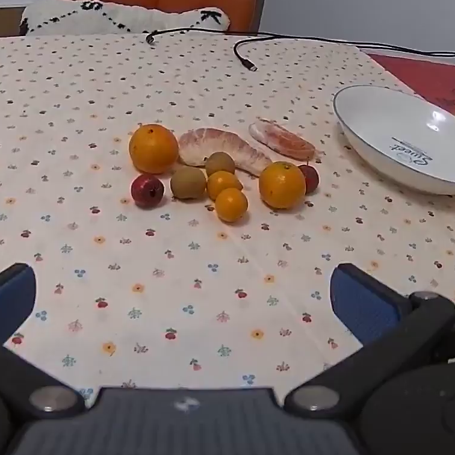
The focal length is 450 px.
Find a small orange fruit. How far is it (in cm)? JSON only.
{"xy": [154, 151], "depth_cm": 36.1}
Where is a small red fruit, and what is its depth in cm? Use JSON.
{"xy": [147, 186], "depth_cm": 33.2}
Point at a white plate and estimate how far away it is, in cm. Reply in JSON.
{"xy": [415, 143], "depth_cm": 48.3}
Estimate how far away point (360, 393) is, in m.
0.06
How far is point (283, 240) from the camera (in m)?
0.33
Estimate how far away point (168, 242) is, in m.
0.31
